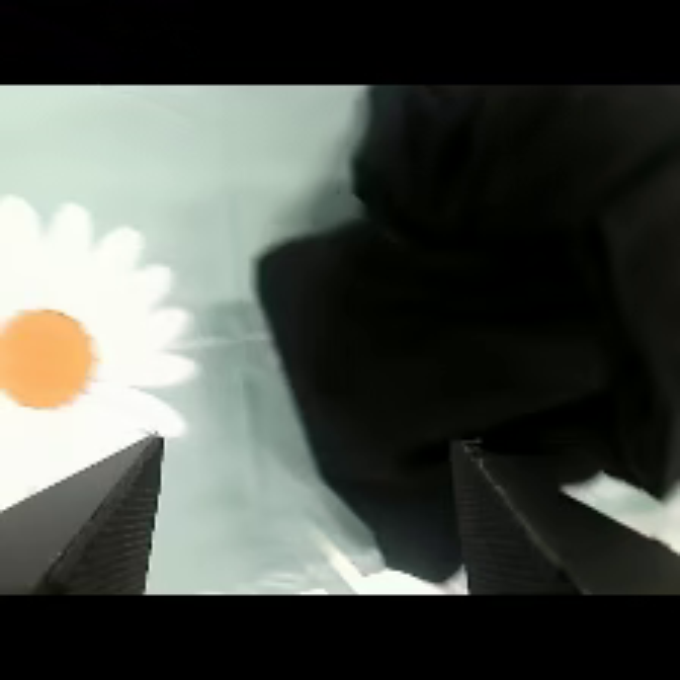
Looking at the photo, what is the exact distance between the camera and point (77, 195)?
28.2cm

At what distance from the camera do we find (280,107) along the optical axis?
1.031ft

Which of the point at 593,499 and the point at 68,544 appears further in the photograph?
the point at 593,499

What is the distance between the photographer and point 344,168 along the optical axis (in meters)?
0.332

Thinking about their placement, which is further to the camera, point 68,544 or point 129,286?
point 129,286

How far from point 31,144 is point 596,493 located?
0.347 metres

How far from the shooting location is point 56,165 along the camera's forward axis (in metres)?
0.277

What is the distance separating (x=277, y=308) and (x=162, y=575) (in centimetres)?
12.6

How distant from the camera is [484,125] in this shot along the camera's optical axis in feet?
1.122

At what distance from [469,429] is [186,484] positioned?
123 millimetres

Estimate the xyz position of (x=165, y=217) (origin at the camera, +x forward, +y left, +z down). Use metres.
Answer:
(0.298, 0.062, -0.055)

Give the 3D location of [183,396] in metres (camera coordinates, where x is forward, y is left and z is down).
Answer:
(0.312, 0.057, 0.019)

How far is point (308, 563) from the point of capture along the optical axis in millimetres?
349

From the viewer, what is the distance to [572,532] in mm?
88

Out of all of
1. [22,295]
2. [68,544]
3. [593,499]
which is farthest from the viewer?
[593,499]

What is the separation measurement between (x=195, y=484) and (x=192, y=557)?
33mm

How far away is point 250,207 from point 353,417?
0.101 meters

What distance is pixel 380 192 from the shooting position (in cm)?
33.9

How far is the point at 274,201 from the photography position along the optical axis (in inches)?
12.54

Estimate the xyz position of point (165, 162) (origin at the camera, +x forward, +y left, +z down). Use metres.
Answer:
(0.295, 0.061, -0.077)

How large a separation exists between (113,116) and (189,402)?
120 mm

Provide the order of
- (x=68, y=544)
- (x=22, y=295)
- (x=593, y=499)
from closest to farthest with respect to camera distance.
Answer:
1. (x=68, y=544)
2. (x=22, y=295)
3. (x=593, y=499)

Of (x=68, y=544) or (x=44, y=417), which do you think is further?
(x=44, y=417)
